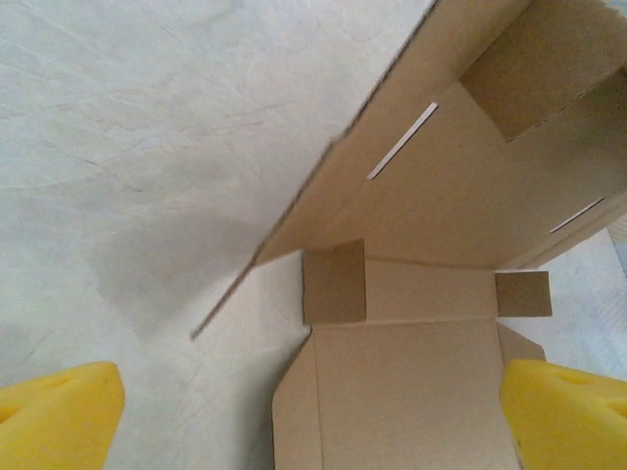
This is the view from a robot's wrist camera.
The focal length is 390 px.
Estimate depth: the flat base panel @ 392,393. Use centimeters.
20.4
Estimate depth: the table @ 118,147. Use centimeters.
14.8
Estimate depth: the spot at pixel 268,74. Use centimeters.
21.0
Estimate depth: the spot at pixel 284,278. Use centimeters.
18.4
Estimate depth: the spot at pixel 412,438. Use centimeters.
20.4
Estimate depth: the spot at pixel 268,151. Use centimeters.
19.7
